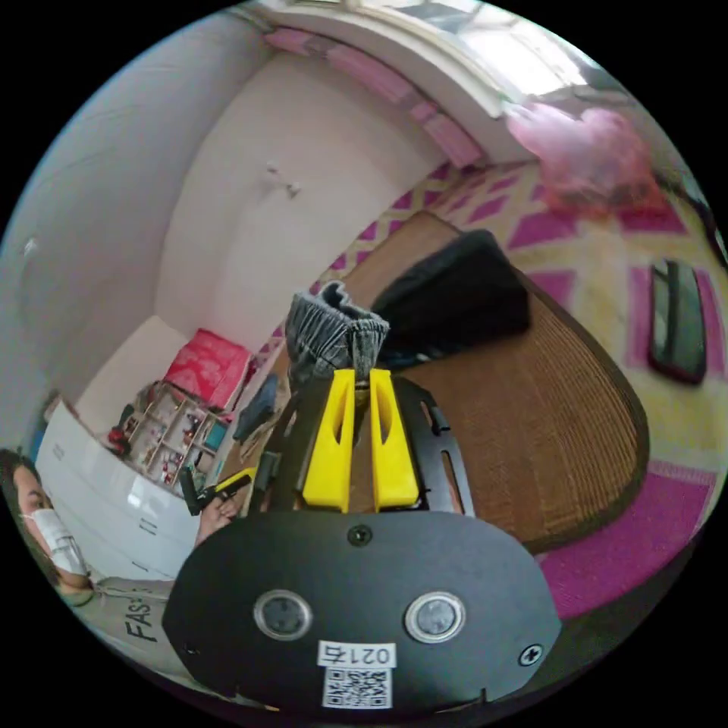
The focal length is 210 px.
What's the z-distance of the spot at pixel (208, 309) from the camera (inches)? 105.4in, roughly.
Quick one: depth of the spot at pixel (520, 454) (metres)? That's 0.215m.
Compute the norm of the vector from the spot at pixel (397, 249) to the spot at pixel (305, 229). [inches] Approximately 47.5in.
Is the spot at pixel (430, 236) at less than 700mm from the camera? No
